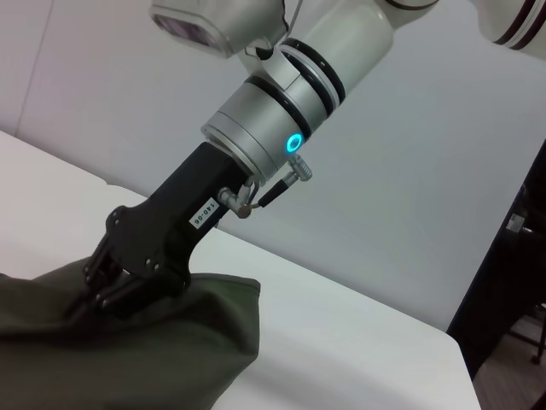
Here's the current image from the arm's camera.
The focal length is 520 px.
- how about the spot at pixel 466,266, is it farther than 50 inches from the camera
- no
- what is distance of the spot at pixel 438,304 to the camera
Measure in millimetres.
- 790 millimetres
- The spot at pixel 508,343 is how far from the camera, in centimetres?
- 276.3 centimetres
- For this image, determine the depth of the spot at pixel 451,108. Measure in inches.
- 29.3 inches
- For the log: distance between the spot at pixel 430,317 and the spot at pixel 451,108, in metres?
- 0.313 metres
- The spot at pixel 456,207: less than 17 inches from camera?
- no
